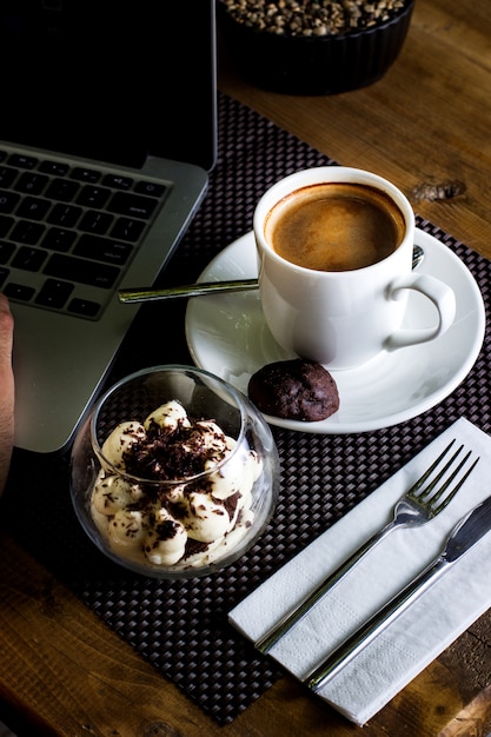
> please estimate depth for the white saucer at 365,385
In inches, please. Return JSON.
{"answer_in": 28.7}
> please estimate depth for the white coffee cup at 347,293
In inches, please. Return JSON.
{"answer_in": 27.3}
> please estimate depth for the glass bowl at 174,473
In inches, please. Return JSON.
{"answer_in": 25.1}
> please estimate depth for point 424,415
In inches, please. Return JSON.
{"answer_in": 28.6}
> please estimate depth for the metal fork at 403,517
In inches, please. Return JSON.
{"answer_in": 26.7}
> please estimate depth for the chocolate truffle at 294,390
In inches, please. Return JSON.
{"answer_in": 27.6}
